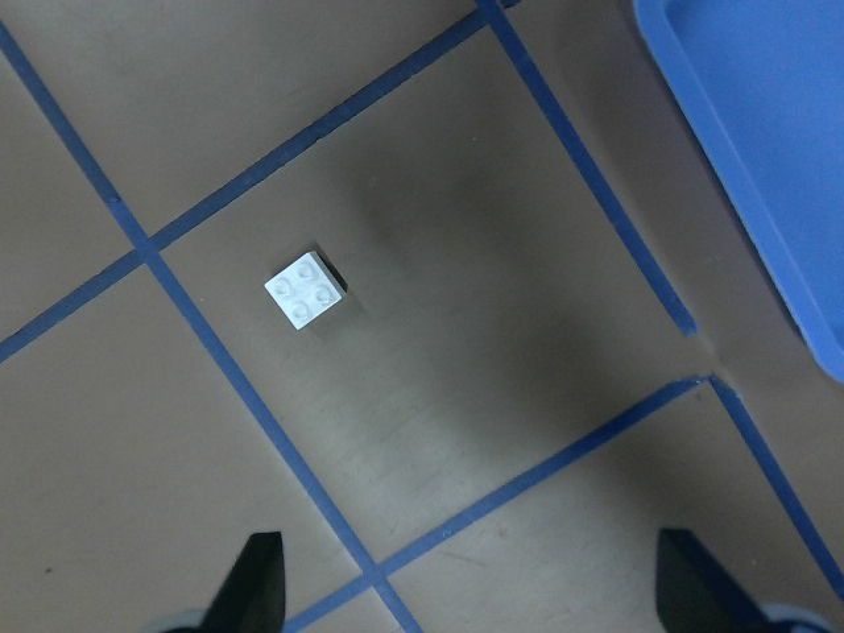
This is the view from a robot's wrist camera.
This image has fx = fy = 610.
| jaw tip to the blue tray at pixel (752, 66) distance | 27.7 cm |
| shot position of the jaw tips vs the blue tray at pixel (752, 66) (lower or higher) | lower |
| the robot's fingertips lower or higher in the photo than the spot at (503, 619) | higher |
